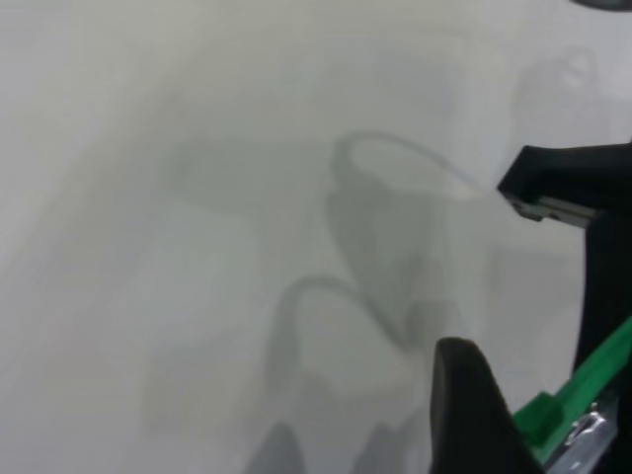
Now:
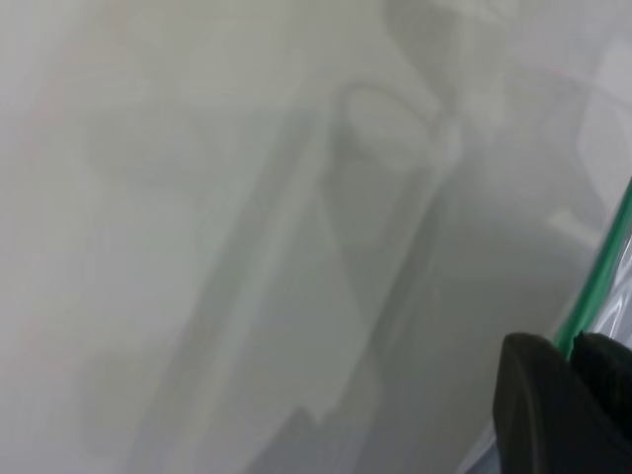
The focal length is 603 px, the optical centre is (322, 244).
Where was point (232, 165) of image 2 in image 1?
[83, 375]
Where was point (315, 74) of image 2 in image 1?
[202, 241]
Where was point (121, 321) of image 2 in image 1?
out of view
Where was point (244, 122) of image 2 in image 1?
[105, 317]
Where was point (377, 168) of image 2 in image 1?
[270, 348]
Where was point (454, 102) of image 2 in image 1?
[373, 248]
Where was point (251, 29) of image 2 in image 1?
[127, 198]
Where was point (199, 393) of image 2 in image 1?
out of view
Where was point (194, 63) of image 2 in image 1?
[50, 253]
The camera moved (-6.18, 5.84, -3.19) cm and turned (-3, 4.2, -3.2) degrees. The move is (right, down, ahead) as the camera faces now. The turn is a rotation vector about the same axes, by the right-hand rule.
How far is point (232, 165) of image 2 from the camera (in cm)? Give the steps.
Same point in image 1: (83, 375)
Lens distortion: small
Corrected for the turn = (83, 375) rotated by (3, -4.2, 3.2) degrees = (27, 331)
Parallax in x = 27 - 232 = -205 px
Pixels from centre = 27 - 322 = -295 px
Depth = (focal length * move right - pixels from centre * move ahead) / parallax = (603 * (-6.18) - (-295) * (-3.19)) / (-205) = (-3726.54 - 941.05) / (-205) = -4667.59 / (-205) = 22.8 cm
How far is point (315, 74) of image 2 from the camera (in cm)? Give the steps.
Same point in image 1: (202, 241)
Lens distortion: small
Corrected for the turn = (202, 241) rotated by (3, -4.2, 3.2) degrees = (156, 201)
Parallax in x = 156 - 315 = -159 px
Pixels from centre = 156 - 322 = -166 px
Depth = (focal length * move right - pixels from centre * move ahead) / parallax = (603 * (-6.18) - (-166) * (-3.19)) / (-159) = (-3726.54 - 529.54) / (-159) = -4256.08 / (-159) = 26.8 cm
